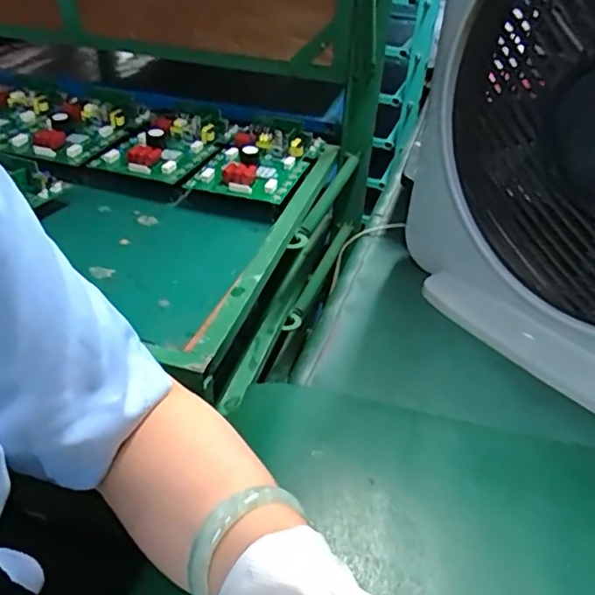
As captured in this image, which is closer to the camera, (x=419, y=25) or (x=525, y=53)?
(x=525, y=53)

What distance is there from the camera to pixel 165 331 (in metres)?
0.534

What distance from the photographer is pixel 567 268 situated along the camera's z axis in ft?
1.601

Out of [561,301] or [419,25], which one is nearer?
[561,301]

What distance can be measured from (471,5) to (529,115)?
101mm

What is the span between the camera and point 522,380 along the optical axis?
1.658ft

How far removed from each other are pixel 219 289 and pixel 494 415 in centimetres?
28.2

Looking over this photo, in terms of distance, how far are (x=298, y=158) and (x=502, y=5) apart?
14.19 inches

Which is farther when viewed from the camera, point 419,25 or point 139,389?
point 419,25

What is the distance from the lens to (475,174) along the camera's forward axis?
522mm

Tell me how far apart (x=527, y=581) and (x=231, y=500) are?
0.627 feet

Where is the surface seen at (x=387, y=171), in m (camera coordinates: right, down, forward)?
(0.229, -0.323, 1.522)

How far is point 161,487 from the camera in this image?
1.111 feet

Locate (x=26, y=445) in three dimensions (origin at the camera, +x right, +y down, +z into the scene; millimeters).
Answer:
(-138, 76, 305)

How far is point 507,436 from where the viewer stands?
1.458 ft

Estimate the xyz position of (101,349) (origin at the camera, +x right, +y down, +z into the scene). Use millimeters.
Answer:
(-112, 30, 339)

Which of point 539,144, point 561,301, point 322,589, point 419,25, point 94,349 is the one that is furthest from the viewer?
point 419,25

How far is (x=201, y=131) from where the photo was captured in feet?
2.669

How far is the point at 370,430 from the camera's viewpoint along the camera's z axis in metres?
0.440

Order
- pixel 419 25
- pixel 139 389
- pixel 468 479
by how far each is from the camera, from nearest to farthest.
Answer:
pixel 139 389, pixel 468 479, pixel 419 25

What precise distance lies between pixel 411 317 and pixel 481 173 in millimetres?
144

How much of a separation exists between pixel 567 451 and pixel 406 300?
0.673 ft

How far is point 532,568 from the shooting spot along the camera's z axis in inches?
14.28
